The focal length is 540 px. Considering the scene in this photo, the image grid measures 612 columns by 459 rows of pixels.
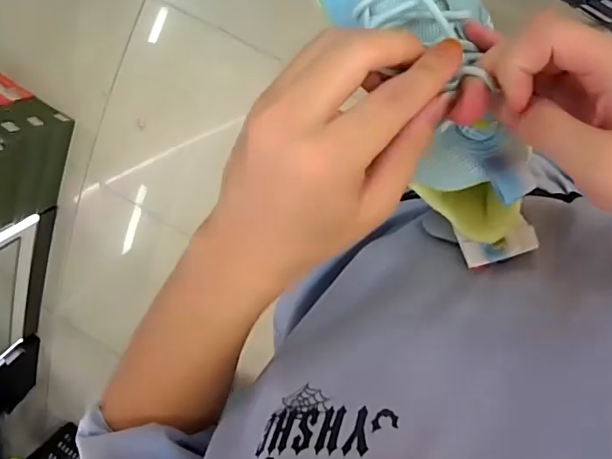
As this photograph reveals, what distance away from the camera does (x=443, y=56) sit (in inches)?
8.61

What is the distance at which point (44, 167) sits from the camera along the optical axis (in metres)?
1.583

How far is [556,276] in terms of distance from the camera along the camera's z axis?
0.961 ft

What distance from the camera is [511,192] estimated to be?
0.809ft

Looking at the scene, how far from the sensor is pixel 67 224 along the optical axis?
1.752 m

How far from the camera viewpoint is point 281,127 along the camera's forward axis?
206 millimetres

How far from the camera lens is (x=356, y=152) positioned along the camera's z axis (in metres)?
0.204
